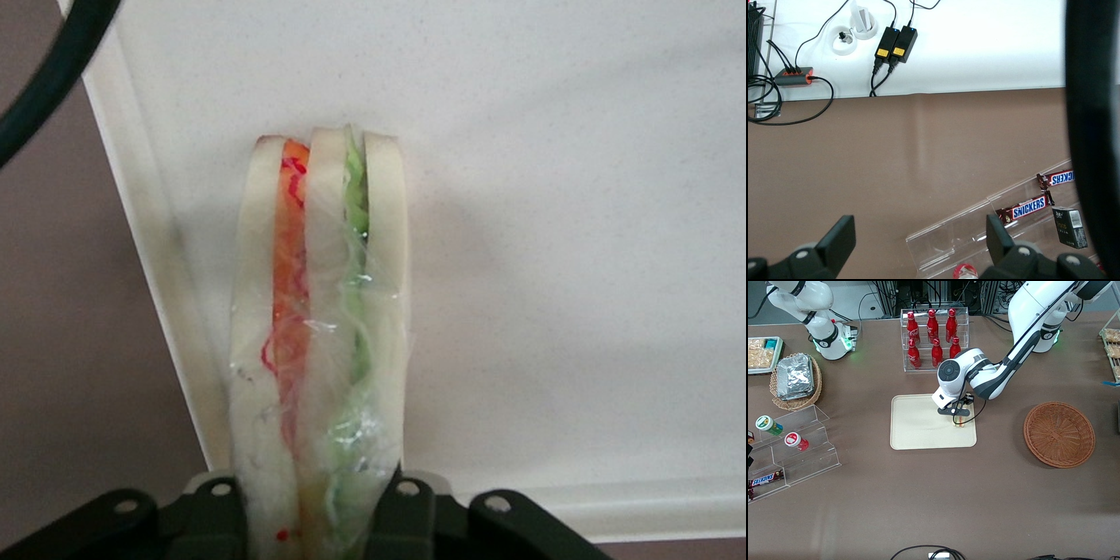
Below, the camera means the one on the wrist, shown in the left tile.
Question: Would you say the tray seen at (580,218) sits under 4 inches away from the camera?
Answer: no

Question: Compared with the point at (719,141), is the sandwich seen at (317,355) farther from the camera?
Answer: no

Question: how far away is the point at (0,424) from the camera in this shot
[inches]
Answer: From the viewpoint of this photo, the point at (0,424) is 9.4 inches away.

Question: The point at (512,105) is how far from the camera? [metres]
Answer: The distance from the camera to the point at (512,105) is 0.168 metres.

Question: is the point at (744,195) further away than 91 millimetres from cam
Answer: yes

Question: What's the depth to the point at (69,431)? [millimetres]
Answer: From the lens, the point at (69,431) is about 235 millimetres away.

